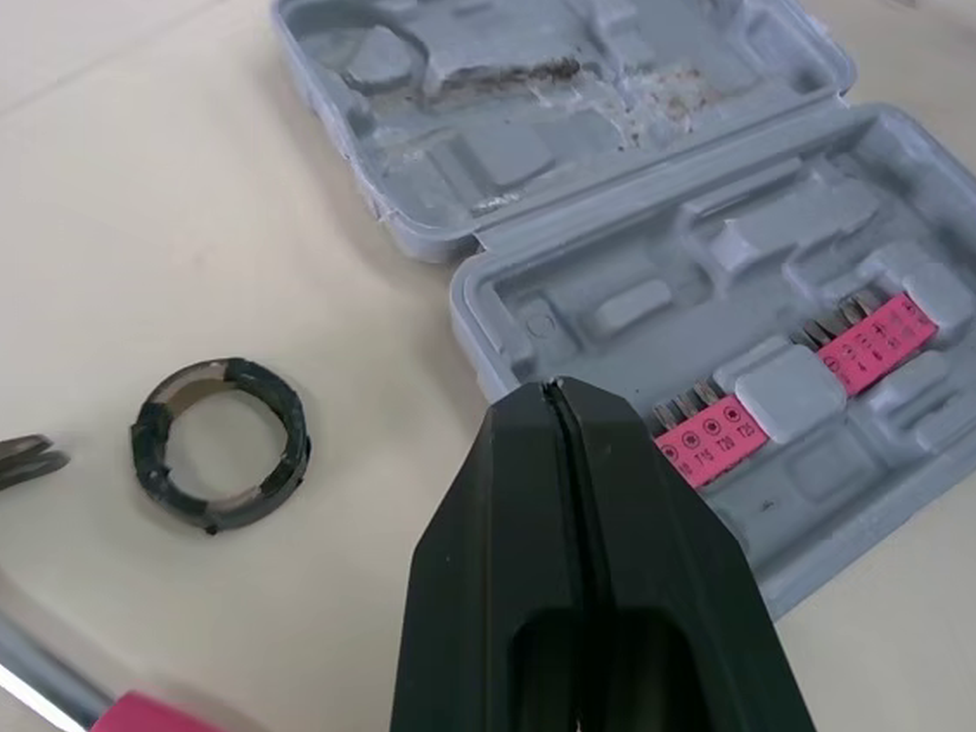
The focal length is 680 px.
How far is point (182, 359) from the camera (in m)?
0.203
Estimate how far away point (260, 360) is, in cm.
20.5
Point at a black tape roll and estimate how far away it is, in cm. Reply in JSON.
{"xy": [206, 379], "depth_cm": 19.3}
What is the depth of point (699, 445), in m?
0.186
